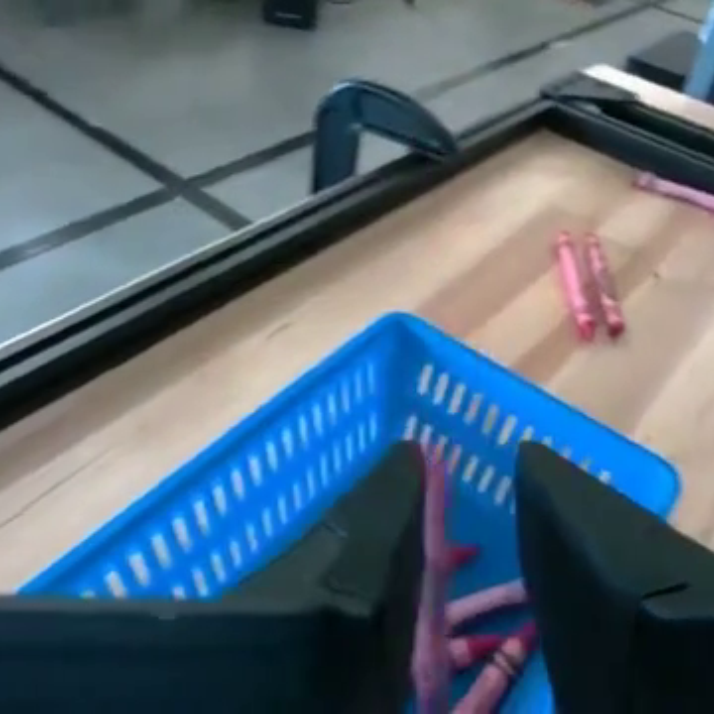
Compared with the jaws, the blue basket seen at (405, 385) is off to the left.
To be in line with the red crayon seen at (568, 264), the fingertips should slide 0.08m to the right.
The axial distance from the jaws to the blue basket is 0.13m.
